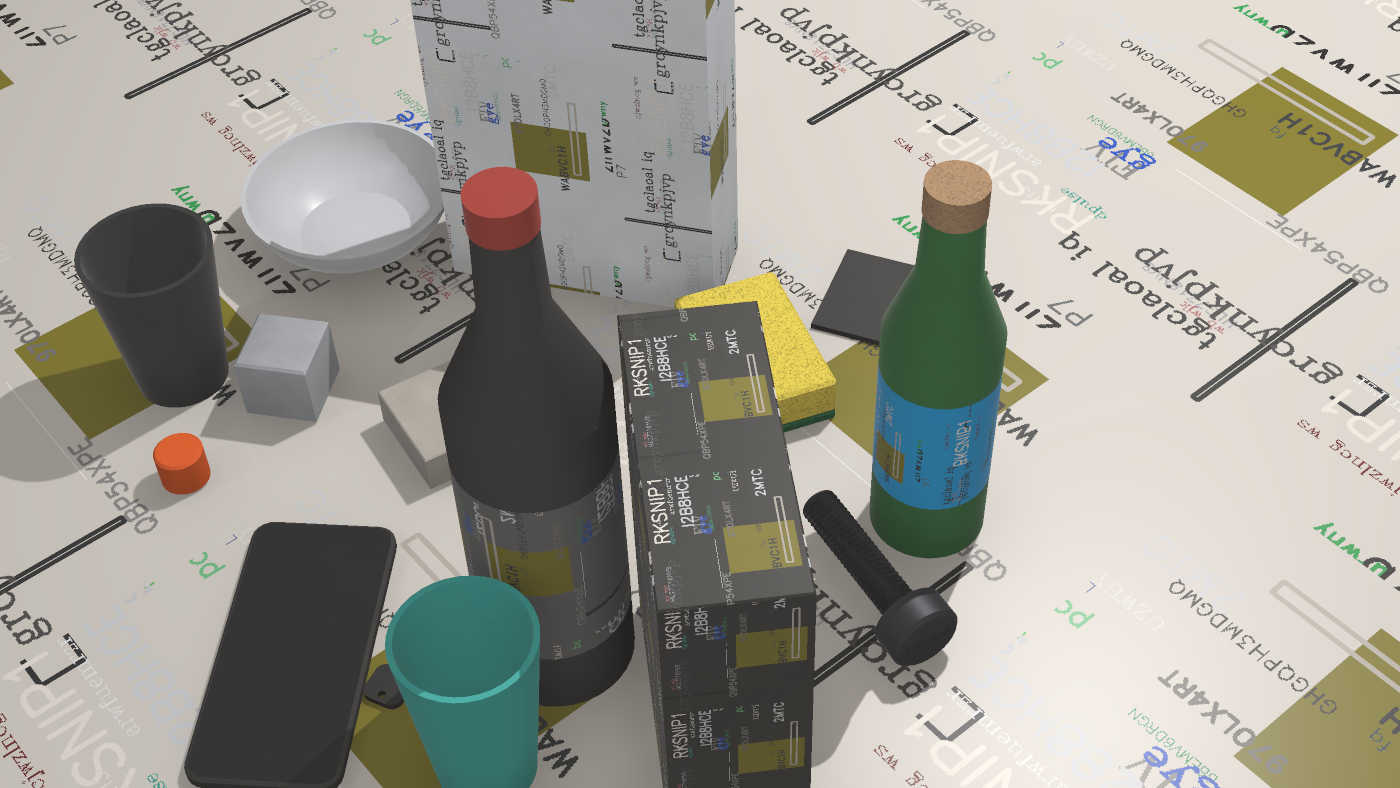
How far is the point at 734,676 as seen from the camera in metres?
0.78

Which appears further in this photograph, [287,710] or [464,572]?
[464,572]

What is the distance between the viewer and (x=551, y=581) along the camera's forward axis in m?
0.89

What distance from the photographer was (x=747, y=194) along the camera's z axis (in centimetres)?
121.0

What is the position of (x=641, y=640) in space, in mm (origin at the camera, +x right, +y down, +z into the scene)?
(-29, 124, 987)

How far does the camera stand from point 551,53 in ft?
3.37

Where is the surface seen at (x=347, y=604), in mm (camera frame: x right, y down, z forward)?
(-178, 106, 996)

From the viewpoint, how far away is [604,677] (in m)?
0.96

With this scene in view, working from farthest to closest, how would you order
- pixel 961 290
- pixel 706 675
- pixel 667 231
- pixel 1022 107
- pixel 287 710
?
pixel 1022 107 > pixel 667 231 > pixel 287 710 > pixel 961 290 > pixel 706 675

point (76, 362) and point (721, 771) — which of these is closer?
point (721, 771)

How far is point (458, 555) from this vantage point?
102.6 centimetres

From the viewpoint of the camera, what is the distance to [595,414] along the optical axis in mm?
834

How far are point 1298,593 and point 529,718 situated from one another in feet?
1.31

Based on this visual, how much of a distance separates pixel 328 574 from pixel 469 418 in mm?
223

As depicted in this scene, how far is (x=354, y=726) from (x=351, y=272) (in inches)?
12.00

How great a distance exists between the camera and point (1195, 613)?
99.0cm

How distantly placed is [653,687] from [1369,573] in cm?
37.9
